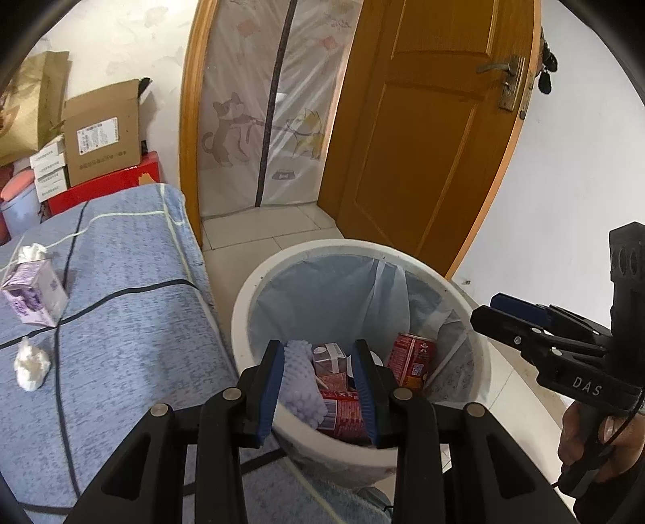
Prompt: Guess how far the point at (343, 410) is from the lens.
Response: 19.9 centimeters

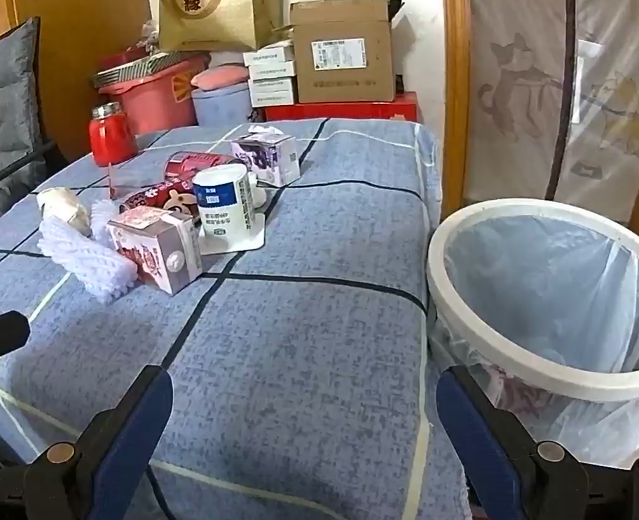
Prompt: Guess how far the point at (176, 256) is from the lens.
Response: 26.6 centimeters

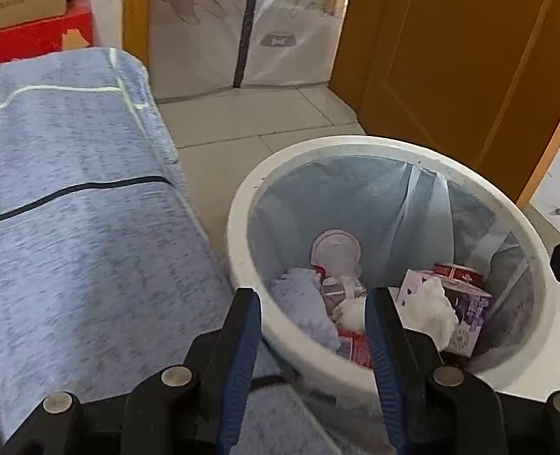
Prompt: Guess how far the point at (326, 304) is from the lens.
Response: 33.6 centimeters

